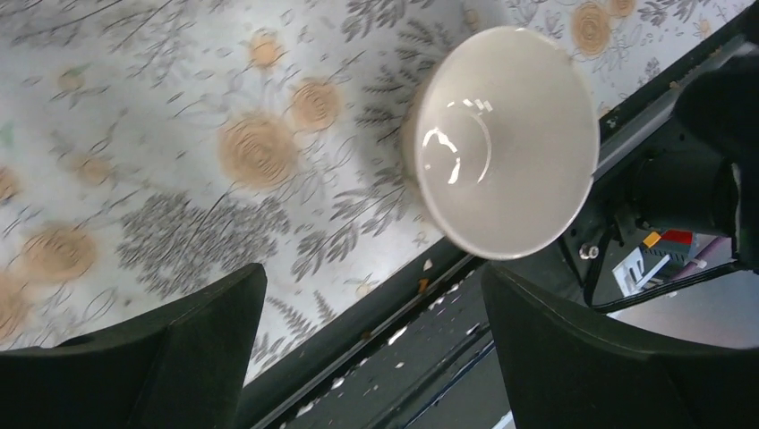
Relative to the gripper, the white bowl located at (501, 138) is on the right.
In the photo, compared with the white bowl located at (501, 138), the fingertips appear lower.
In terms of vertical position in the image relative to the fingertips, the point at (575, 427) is further down.
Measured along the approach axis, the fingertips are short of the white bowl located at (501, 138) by 12 centimeters.
